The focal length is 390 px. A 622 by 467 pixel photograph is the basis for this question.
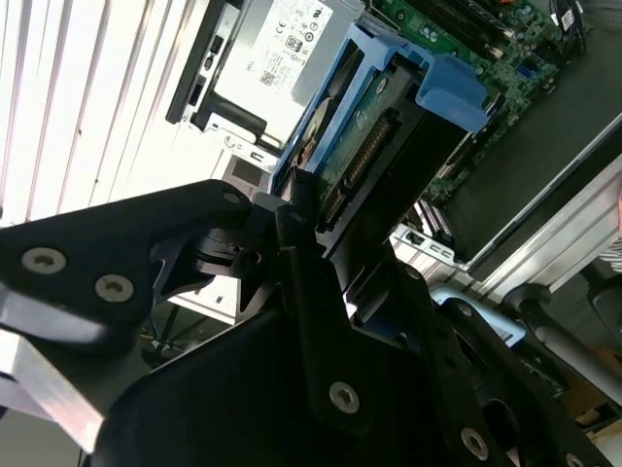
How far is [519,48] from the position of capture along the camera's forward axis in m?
0.431

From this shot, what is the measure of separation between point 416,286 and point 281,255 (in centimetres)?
4.6

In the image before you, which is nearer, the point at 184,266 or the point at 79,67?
the point at 184,266

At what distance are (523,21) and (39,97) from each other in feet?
1.920

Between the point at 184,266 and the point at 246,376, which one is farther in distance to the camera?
the point at 184,266

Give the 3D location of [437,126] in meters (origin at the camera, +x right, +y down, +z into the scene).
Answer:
(0.035, -0.028, 0.104)

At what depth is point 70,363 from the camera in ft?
0.205

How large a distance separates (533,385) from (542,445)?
17 mm

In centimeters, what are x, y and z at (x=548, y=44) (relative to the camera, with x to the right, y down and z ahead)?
(26.8, -20.9, 42.6)

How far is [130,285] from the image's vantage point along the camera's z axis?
71mm

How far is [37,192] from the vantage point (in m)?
0.563

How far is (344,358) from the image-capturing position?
73 millimetres

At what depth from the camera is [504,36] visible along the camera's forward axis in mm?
411

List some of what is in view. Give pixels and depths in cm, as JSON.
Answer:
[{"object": "disk", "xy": [369, 126], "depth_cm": 11.9}]

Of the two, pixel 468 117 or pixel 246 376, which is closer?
pixel 246 376

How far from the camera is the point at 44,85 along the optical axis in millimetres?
477

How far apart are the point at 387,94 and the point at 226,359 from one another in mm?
88

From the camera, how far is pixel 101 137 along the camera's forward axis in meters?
0.516
